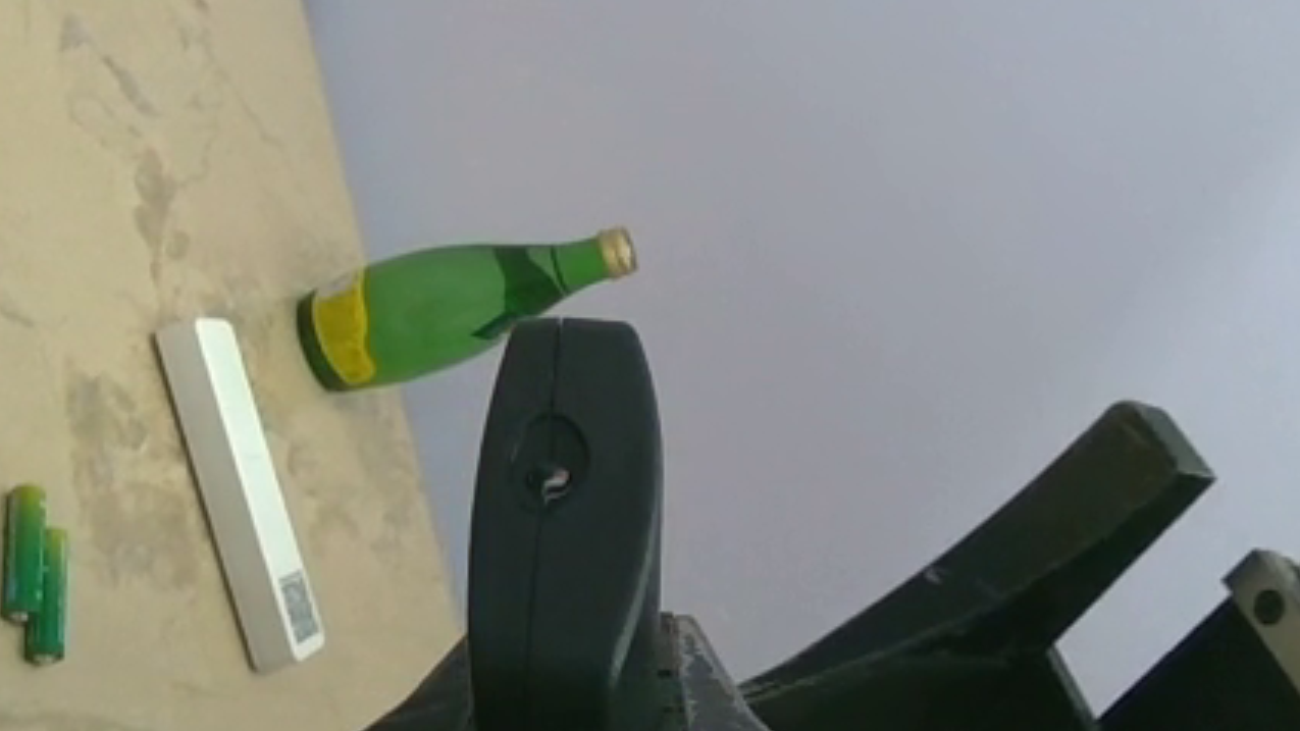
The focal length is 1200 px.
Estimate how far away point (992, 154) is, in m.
0.813
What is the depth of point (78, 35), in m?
0.498
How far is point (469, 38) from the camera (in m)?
0.868
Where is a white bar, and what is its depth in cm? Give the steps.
Pixel: (206, 383)
Edges: (190, 322), (292, 662)
Span in the image = √((292 − 190)² + (662 − 322)²) = 355 px
Physical span ≈ 14.6 cm
Distance = focal length × physical span ÷ span in the image = 1200 × 14.6 ÷ 355 = 49.4 cm
